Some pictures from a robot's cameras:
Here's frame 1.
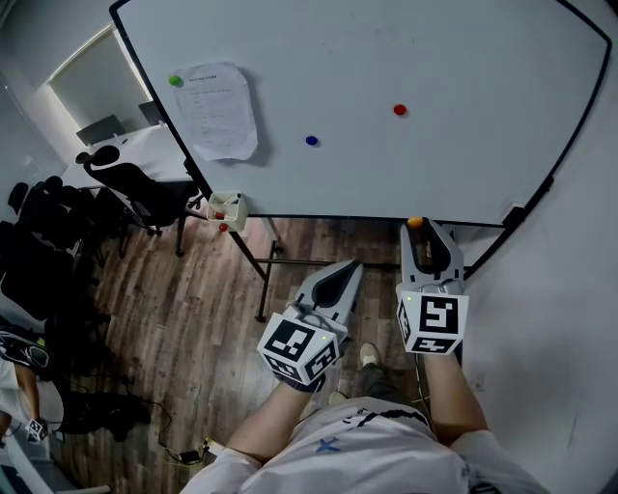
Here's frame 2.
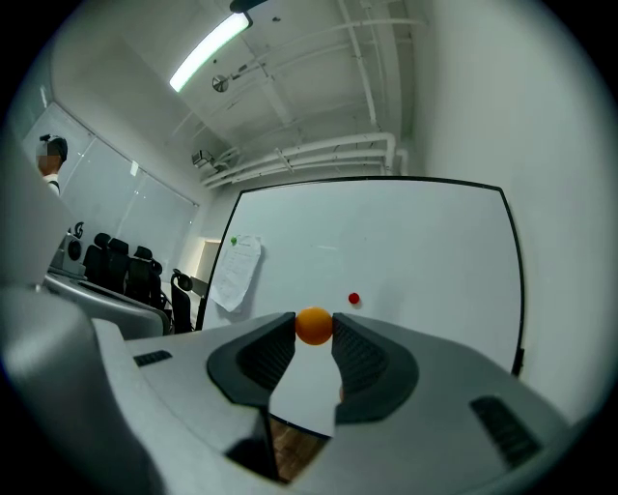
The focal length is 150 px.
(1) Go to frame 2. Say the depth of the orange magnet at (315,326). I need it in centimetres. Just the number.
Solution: 10.8
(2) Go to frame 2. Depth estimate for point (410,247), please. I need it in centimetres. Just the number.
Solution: 37.0
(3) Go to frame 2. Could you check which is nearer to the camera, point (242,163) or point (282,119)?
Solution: point (282,119)
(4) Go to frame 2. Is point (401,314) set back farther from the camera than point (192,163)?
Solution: no
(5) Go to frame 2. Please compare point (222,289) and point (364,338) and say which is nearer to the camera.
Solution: point (364,338)
